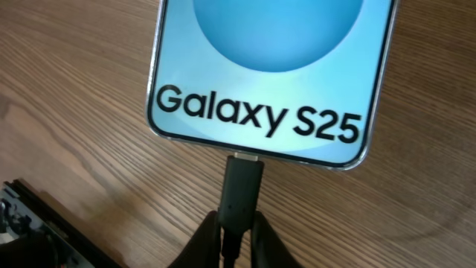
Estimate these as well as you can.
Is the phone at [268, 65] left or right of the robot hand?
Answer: right
